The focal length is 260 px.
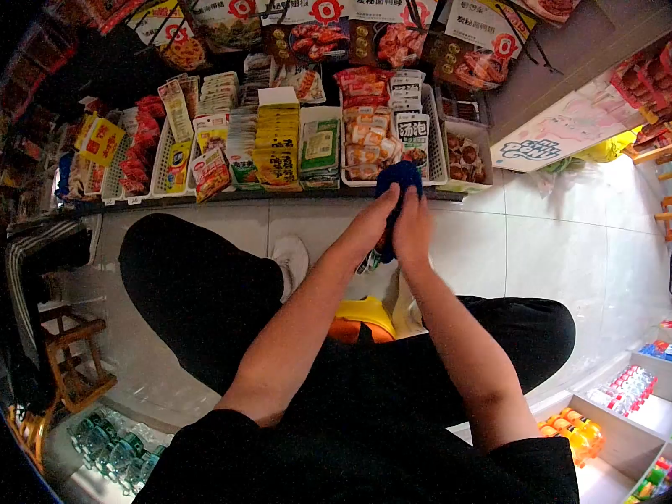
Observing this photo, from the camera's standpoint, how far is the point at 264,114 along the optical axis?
476 mm

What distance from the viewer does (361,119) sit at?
52.0 centimetres

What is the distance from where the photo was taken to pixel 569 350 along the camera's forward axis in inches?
10.44

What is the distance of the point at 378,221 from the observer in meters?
0.335

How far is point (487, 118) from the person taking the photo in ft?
1.757

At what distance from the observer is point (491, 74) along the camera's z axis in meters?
0.401

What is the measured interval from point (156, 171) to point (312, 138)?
0.439 m

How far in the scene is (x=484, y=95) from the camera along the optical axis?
0.524 m

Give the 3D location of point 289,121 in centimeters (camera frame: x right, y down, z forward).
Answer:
(-10.1, -27.1, 48.3)

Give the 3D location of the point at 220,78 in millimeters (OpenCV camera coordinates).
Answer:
(-300, -424, 487)

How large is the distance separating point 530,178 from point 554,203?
18.7 cm

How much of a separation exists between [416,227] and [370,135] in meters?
0.291

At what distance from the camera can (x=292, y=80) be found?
515 millimetres

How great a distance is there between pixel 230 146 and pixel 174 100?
0.876 ft

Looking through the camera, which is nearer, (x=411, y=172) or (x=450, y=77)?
(x=411, y=172)

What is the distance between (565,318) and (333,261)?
38.3 centimetres

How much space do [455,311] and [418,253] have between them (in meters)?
0.093

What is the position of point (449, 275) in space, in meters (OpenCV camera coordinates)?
(0.347, 0.074, 0.734)

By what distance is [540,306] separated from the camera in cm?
31.2
